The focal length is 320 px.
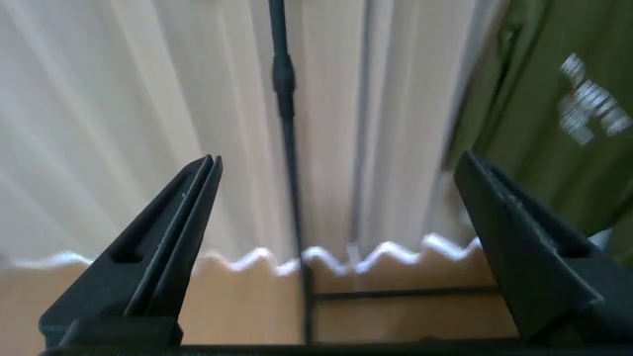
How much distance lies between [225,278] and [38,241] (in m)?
0.710

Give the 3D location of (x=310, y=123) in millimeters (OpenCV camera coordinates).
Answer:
(-6, -137, 818)

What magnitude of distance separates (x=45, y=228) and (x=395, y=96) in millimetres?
1236

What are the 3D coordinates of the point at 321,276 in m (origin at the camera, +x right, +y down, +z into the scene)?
(0.034, 0.353, 1.146)

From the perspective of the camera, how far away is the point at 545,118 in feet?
1.821

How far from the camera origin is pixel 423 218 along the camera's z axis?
0.999 meters

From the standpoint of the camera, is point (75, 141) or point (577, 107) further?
point (75, 141)

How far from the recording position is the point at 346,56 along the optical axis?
645 mm

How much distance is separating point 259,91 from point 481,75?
18.66 inches

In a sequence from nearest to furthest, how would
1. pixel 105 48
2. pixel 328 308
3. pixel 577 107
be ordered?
pixel 577 107 → pixel 105 48 → pixel 328 308

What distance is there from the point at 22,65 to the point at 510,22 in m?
0.992

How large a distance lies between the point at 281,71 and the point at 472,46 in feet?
1.376

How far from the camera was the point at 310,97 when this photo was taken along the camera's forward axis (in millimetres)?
765

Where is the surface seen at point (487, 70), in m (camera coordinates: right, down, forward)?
(0.367, -0.223, 0.671)

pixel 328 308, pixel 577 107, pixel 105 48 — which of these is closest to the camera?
pixel 577 107

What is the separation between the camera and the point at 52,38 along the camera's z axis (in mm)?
636

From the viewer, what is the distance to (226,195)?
0.944m

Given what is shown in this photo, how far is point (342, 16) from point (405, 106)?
11.01 inches

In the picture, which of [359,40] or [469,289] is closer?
[359,40]

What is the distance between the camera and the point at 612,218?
1.526 ft

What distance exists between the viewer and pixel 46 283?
4.118 feet

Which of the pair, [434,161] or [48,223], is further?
[48,223]

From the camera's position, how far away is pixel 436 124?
76.7 cm
